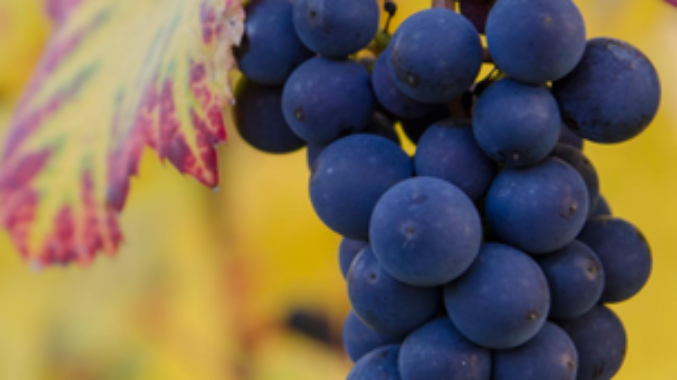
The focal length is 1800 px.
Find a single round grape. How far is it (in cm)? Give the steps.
Pixel: (499, 298)
Edges: (474, 343), (523, 255)
Size in pixels = √((523 − 474)² + (343 − 255)²) = 101 px
True size ≈ 1.4 cm
Distance from the camera = focal length × true size ÷ size in pixels = 1800 × 1.4 ÷ 101 = 25.0 cm
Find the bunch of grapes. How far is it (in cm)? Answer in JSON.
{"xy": [468, 195], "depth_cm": 26.2}
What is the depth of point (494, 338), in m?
0.253
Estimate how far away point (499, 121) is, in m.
0.253
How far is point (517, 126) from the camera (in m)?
0.252
